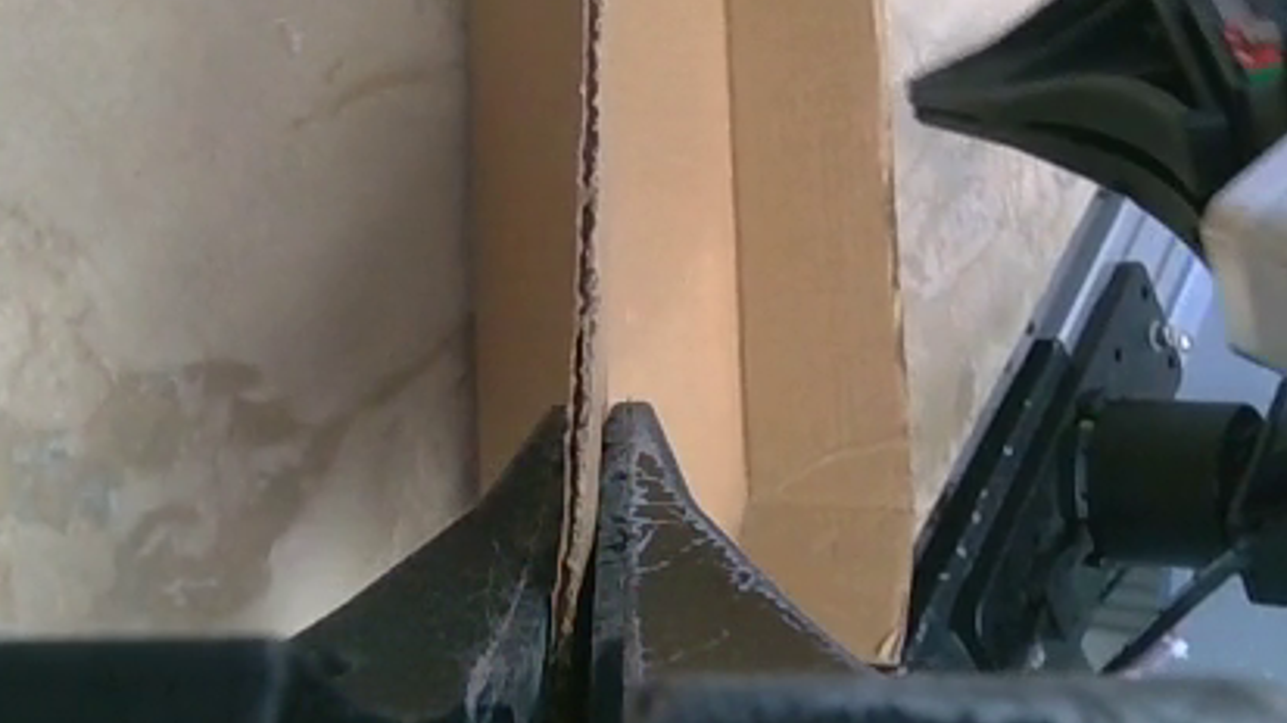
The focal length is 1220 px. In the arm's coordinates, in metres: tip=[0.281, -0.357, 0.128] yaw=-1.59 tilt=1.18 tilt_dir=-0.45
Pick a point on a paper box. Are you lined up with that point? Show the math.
Paper box: pixel (752, 288)
Where the gripper would land if it went straight down: (183, 430)
Gap right in the image ≈ 0.156 m
Gap up in the image ≈ 0.040 m
Image right, in the arm's axes = (cos(yaw), sin(yaw)) = (cos(-1.59), sin(-1.59)) = (-0.019, -1.000)
Image up, in the arm's axes = (-sin(yaw), cos(yaw)) = (1.000, -0.019)
Move = gap right × image right + gap up × image up = 0.156 × (-0.019, -1.000) + 0.040 × (1.000, -0.019) = (0.037, -0.157) m
New position = tip + move = (0.281, -0.357) + (0.037, -0.157) = (0.318, -0.514) m
Length of the move = √(0.037² + (-0.157)²) = 0.161 m
Lined up (within 0.02 m)? 0.161 ≥ 0.02, so no
